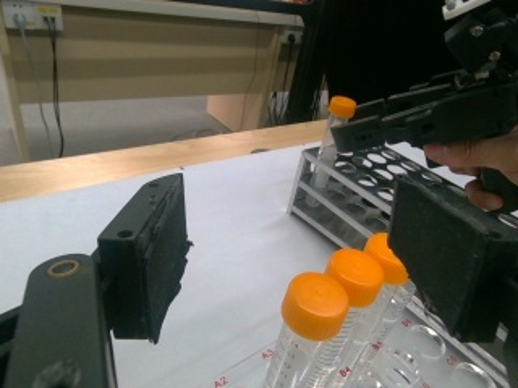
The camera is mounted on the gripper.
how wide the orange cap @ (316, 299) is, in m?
The real width of the orange cap @ (316, 299) is roughly 0.019 m.

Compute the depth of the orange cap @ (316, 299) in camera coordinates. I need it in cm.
Measured from the camera, the orange cap @ (316, 299) is 11.3 cm away.

